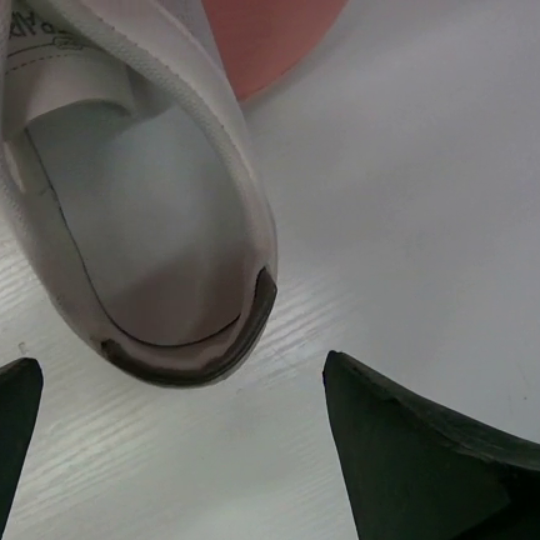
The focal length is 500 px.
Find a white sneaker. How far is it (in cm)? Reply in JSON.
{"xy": [116, 180], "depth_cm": 20.9}
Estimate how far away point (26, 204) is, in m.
0.117
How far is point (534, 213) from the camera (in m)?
0.232
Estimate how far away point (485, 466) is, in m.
0.067
